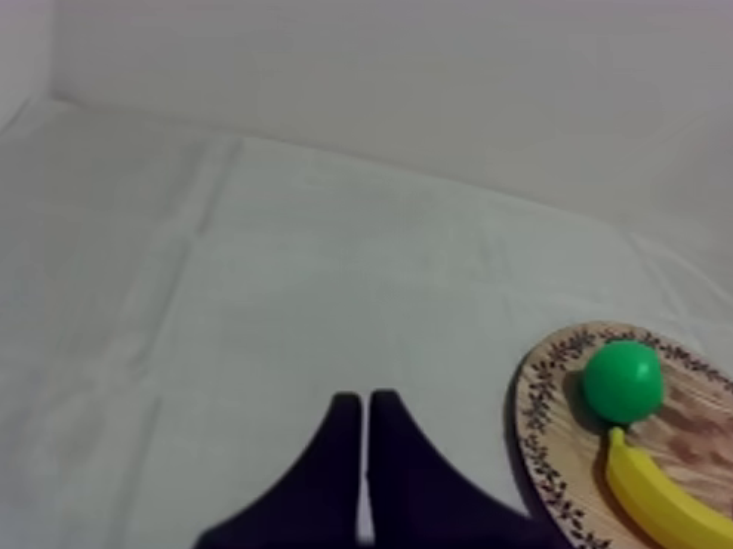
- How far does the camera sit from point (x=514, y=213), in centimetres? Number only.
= 67.9
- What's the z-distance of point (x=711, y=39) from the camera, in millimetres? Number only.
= 608
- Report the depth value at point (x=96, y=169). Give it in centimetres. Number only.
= 51.8
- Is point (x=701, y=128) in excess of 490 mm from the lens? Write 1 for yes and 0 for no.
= 1
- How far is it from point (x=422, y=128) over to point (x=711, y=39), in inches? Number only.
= 16.4
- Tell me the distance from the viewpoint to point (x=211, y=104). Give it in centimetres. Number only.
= 64.4
